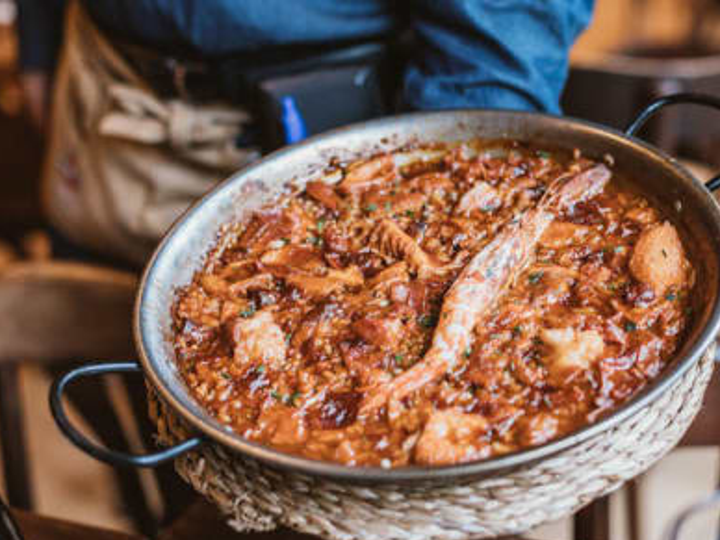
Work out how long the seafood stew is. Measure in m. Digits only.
0.310

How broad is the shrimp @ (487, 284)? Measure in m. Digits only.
0.026

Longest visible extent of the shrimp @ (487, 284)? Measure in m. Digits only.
0.196

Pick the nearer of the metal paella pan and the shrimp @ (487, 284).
metal paella pan

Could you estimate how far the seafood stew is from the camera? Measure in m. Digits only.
0.800

